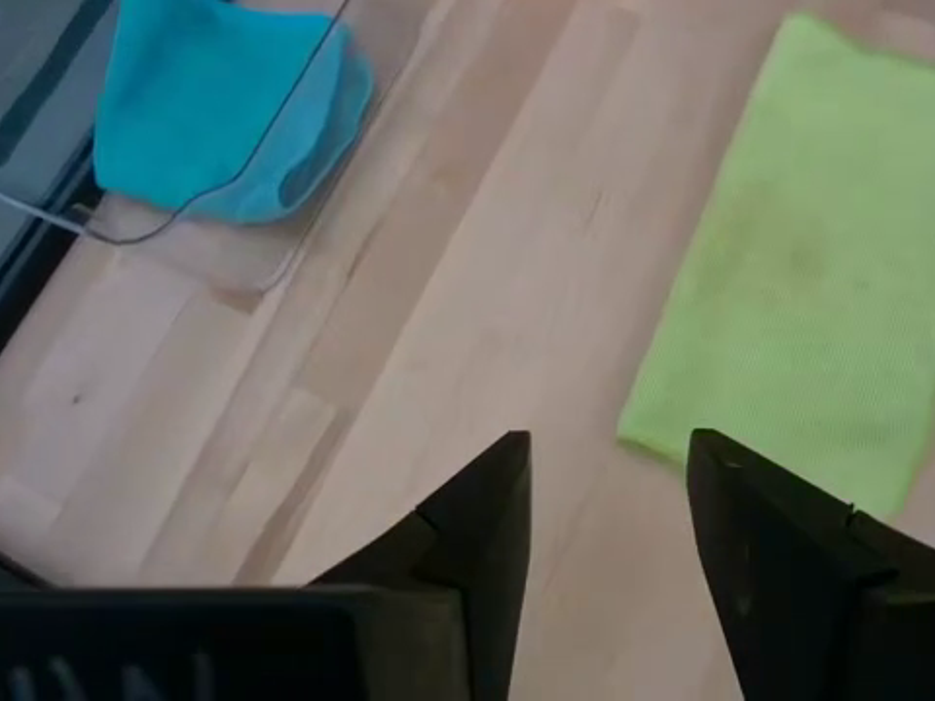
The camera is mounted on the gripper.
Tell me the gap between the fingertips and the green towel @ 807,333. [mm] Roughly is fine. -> 284 mm
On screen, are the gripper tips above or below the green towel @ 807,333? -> Below
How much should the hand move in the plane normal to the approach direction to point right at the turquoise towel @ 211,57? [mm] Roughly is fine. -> Left: 234 mm; up: 100 mm
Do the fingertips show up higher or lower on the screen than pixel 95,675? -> Higher
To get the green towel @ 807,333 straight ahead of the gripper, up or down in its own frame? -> Down
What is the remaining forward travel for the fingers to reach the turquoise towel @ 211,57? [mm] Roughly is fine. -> 359 mm
